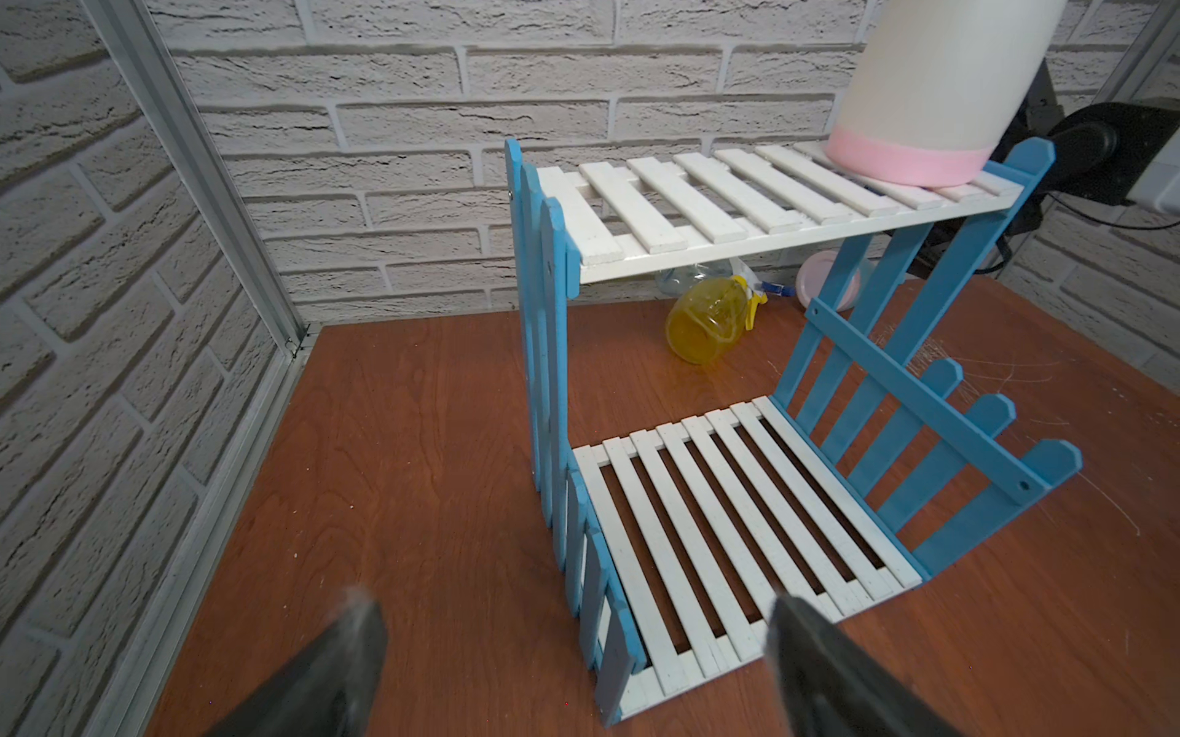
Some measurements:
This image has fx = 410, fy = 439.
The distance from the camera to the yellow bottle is 52.2 centimetres.
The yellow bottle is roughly 8.8 centimetres across.
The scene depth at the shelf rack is 21.8 centimetres.
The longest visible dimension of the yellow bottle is 13.2 centimetres.
